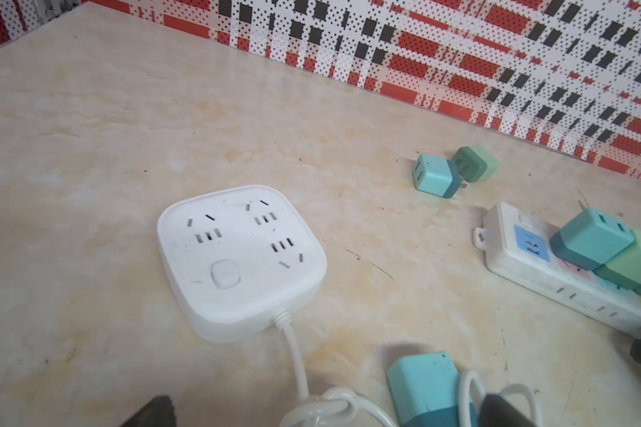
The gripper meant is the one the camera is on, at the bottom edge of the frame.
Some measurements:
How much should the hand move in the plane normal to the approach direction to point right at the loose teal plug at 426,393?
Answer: It's 6.1 cm right and 7.3 cm down in the gripper's frame.
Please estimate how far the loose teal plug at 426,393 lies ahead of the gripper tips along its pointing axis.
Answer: 6.4 cm from the fingertips.
